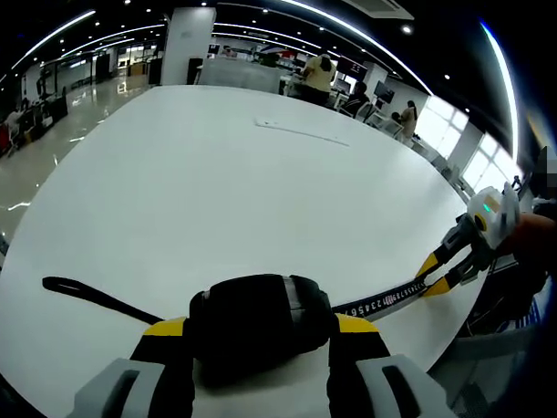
Q1. Please tell me the depth of the black tape measure case at (259, 322) as seen from the camera.
A1. 71 mm

Q2. Which of the spot at (319, 167) and the spot at (140, 235) is at the greater distance from the camera?
A2. the spot at (319, 167)

Q3. The spot at (295, 206) or the spot at (186, 209), farther from camera?
A3. the spot at (295, 206)

Q4. Does the spot at (283, 361) lie beyond 200 mm of the camera? Write 1 for yes and 0 for no.
A4. 0

